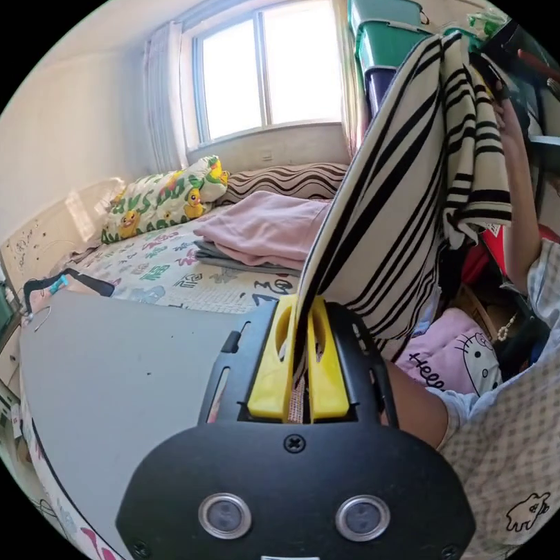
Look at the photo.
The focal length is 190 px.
Operator: distance from camera to the surface at 288,283, in centimetres?
Robot: Approximately 55.1 cm.
Operator: distance from camera to the surface at 297,122, in centimetres?
Robot: Approximately 150.5 cm.
Operator: distance from camera to the surface at 203,289, in centimetres?
Robot: Approximately 57.4 cm.
Operator: distance from camera to the surface at 138,191, in centimetres?
Robot: Approximately 143.8 cm.
Operator: distance from camera to the surface at 283,237, in centimetres?
Robot: Approximately 63.5 cm.
Operator: distance from camera to the surface at 154,172, in centimetres?
Robot: Approximately 211.6 cm.
